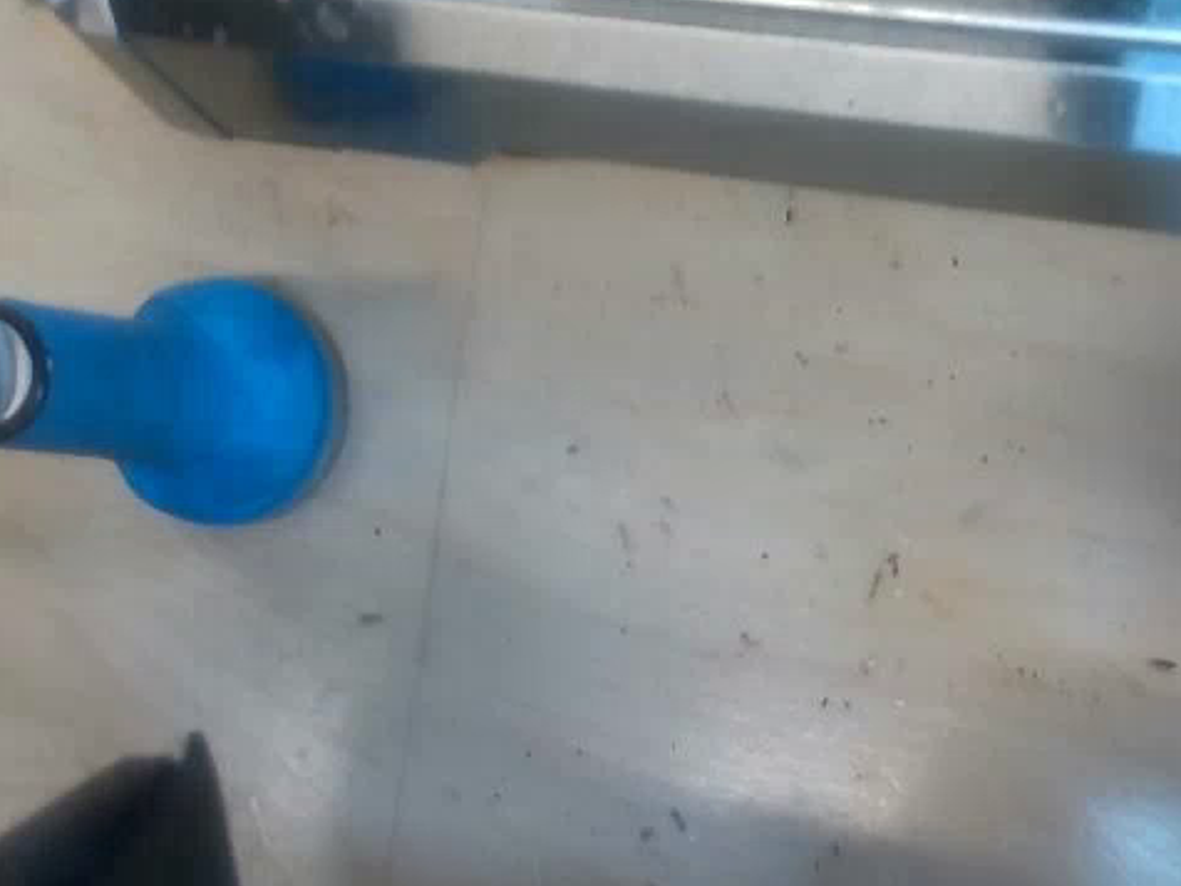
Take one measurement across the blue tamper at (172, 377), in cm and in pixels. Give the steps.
Actual size ≈ 4.6 cm
Edges: (172, 286), (172, 514)
Size in the image = 514 - 286 = 228 px
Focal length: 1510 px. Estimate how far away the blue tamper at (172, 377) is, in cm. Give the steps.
Distance = focal length · actual size / size in the image = 1510 · 4.6 / 228 = 30.5 cm
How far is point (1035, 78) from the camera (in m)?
0.22
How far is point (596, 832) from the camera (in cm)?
29.7
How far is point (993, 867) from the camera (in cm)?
27.5
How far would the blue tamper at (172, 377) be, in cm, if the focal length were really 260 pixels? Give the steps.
Distance = focal length · actual size / size in the image = 260 · 4.6 / 228 = 5.2 cm
